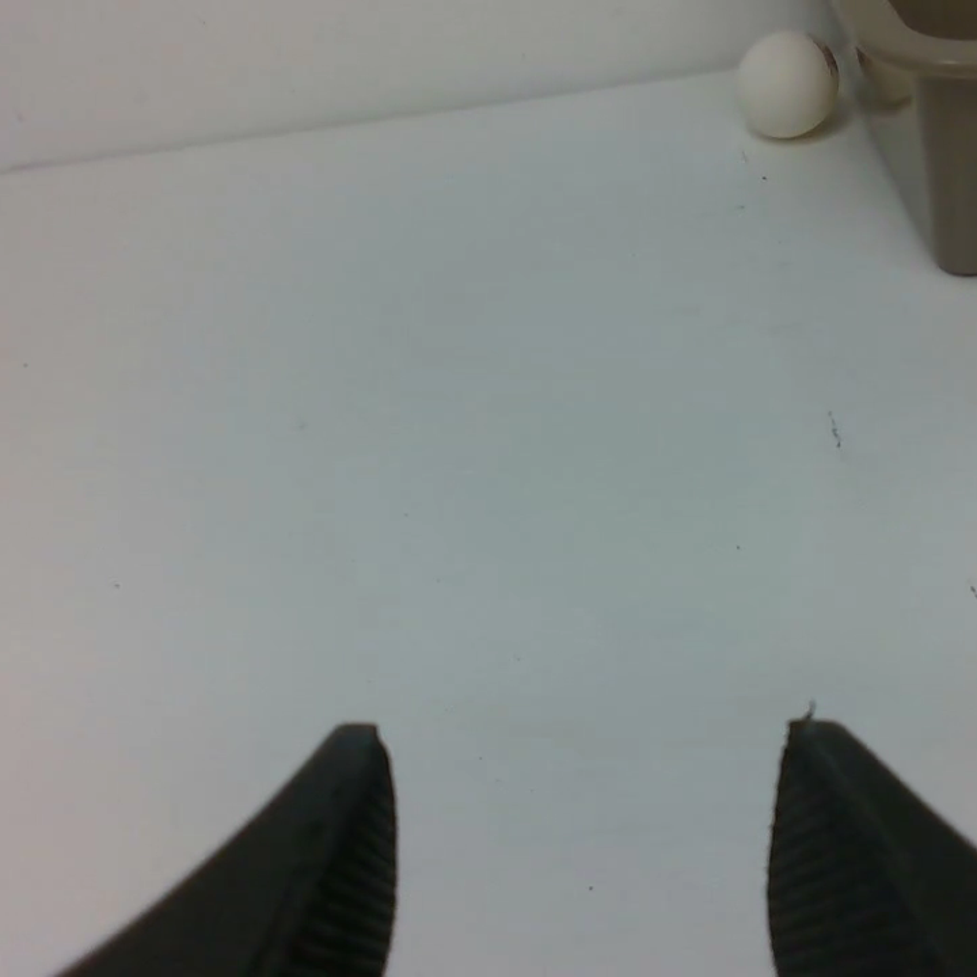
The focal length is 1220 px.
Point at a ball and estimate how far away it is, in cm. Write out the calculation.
Pixel: (790, 76)
Edges: (737, 84), (837, 84)
Span in the image = 837 - 737 = 100 px
Actual span ≈ 4.0 cm
Distance = focal length × actual span / span in the image = 1220 × 4.0 / 100 = 48.8 cm
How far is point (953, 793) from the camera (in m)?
0.274
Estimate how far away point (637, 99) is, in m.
0.561
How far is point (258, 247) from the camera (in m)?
0.502
